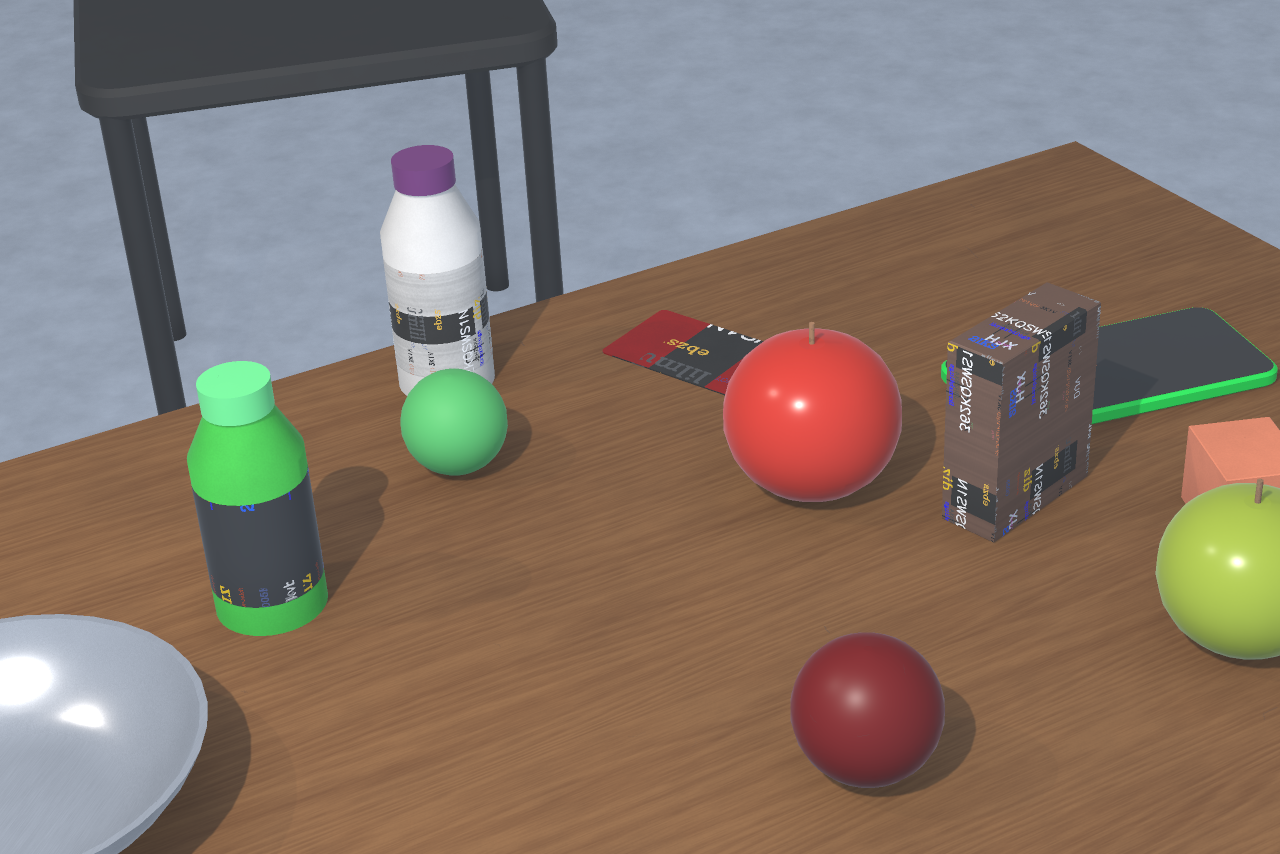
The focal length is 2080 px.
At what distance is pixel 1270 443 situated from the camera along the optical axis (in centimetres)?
90.3

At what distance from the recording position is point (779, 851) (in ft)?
2.491

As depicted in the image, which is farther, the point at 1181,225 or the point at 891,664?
the point at 1181,225

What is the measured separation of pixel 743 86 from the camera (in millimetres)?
2950

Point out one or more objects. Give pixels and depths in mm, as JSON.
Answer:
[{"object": "box", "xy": [1019, 410], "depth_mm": 891}, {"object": "card", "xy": [684, 349], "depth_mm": 1073}]

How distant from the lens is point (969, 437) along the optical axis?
900 mm

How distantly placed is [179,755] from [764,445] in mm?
286

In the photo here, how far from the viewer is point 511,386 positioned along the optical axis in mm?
1052

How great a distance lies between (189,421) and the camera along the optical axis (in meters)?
1.038

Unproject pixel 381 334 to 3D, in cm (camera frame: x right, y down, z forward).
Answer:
(-29.6, -10.6, 238.5)

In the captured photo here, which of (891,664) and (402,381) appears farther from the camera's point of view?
(402,381)

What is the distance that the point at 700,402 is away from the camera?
3.378 feet

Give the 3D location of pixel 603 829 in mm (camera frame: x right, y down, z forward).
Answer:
(-14, 150, 774)

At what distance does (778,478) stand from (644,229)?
168.3 centimetres

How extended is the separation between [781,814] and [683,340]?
0.361m

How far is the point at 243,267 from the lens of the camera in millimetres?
2546

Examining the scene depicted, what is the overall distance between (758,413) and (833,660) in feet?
0.576

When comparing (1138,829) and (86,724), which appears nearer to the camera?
(1138,829)
